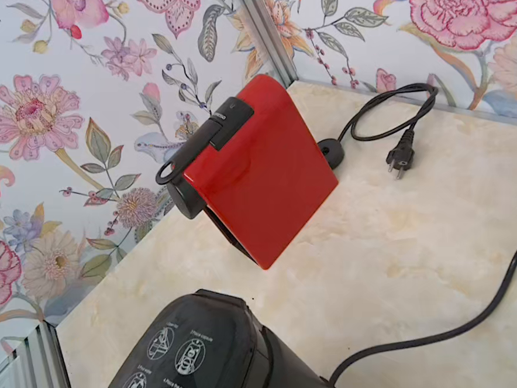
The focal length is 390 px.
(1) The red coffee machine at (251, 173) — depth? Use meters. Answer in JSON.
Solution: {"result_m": 0.537}
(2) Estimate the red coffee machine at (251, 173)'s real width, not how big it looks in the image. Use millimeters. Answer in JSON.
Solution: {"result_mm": 207}
